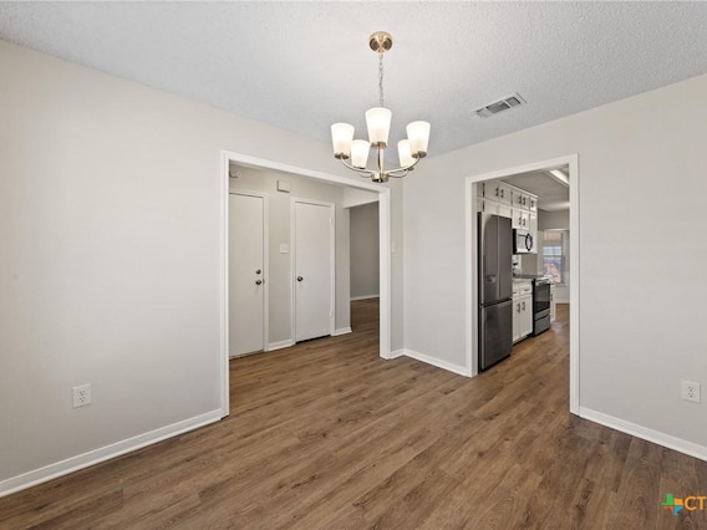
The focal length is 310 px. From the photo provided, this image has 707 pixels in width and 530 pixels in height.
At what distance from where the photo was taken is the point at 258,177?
168 inches

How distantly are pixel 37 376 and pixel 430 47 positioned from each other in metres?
2.95

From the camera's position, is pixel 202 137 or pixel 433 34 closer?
pixel 433 34

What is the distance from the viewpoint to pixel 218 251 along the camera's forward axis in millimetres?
2572

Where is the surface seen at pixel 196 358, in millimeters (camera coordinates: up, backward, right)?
(-724, -2482, -1202)

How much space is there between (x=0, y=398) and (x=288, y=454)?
5.30ft

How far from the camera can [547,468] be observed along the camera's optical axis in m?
1.86

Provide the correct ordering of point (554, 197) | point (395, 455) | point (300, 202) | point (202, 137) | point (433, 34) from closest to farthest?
point (433, 34), point (395, 455), point (202, 137), point (300, 202), point (554, 197)

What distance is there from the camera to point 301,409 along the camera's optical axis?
2.69 metres

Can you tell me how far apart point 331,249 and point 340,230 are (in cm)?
38

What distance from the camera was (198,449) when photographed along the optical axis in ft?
7.20

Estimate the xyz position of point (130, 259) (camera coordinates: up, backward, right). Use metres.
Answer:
(0.04, -2.20, -1.50)

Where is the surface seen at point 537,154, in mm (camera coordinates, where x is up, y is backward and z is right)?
(995, -2731, 1666)

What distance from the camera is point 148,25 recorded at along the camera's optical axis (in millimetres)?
1680

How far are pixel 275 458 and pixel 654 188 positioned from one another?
320 centimetres

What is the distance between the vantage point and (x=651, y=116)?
2.11m

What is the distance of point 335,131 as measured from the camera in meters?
1.86

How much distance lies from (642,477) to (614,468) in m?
0.13

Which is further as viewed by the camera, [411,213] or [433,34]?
[411,213]

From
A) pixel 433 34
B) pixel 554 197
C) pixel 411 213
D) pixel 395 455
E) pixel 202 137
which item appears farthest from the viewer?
pixel 554 197

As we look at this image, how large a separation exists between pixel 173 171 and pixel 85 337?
1.24 metres

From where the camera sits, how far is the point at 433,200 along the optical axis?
3651 mm

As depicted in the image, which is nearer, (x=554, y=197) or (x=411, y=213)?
(x=411, y=213)
